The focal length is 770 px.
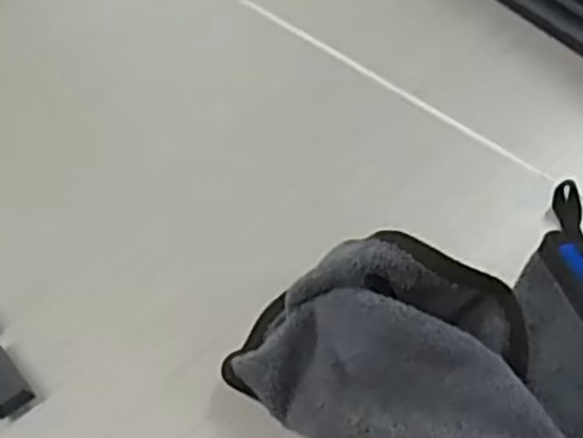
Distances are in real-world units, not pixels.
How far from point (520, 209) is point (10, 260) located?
10.04 inches

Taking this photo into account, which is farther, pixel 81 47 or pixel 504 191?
pixel 81 47

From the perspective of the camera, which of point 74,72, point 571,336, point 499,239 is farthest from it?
point 74,72

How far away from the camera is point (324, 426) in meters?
0.289

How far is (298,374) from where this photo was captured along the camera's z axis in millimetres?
311

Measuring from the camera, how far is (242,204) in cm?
41.1

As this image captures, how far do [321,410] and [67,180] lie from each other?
215mm

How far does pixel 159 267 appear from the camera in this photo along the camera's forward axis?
389 millimetres

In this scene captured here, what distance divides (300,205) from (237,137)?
7.0 centimetres

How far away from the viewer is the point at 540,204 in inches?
15.26

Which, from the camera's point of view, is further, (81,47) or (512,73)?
(81,47)

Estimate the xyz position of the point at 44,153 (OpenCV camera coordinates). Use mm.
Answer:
(-135, -35, 448)

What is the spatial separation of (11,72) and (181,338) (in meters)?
0.231

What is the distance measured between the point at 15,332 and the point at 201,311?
0.273 ft

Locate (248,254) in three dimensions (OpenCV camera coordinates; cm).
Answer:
(-2.1, 1.8, 38.8)

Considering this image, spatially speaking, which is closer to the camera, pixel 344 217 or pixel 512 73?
pixel 344 217

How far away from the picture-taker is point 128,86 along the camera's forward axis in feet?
1.589

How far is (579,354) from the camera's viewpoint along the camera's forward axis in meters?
0.315

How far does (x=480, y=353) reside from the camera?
0.281 metres

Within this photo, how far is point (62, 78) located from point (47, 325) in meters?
0.185

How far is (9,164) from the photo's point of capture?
44.4cm

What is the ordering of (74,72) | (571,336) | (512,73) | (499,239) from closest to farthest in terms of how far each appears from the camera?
(571,336)
(499,239)
(512,73)
(74,72)

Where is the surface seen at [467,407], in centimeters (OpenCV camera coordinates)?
(6.5, 6.9, 27.7)
